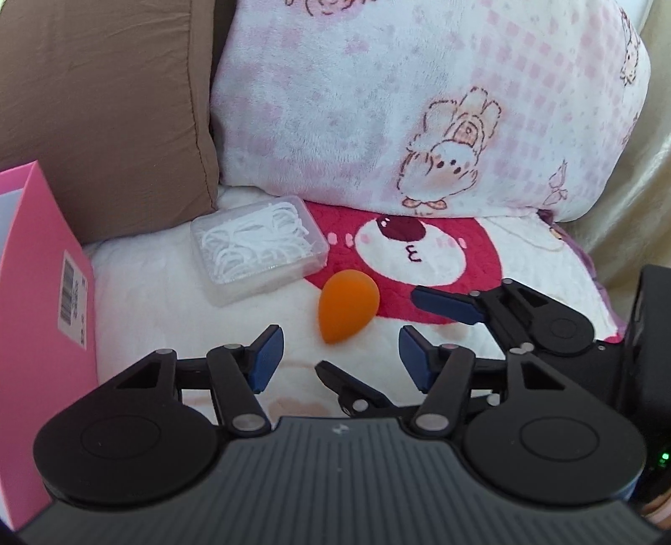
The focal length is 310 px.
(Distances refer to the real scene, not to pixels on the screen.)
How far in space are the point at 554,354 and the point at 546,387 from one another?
0.083 meters

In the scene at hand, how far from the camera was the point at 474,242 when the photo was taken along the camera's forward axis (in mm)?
311

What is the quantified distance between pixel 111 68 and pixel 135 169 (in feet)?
0.235

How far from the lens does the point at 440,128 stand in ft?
0.779

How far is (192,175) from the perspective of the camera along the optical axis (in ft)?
0.680

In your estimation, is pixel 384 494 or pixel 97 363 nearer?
pixel 384 494

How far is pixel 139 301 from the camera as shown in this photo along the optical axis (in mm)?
186

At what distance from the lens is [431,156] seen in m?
0.256

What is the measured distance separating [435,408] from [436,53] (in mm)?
229

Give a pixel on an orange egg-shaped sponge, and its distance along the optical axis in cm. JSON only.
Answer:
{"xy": [346, 306], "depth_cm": 20.0}

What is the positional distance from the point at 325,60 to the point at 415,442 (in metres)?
0.209

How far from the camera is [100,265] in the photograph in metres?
0.189

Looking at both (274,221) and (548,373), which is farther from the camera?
(274,221)

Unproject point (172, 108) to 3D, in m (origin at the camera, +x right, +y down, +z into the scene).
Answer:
(-0.104, -0.095, 0.161)

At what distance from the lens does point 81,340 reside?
13.5 cm

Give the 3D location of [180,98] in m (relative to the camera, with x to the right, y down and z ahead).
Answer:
(-0.100, -0.101, 0.161)

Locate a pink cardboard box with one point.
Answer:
(46, 302)

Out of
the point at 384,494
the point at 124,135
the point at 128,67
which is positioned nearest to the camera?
the point at 384,494

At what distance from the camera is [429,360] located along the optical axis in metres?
0.108
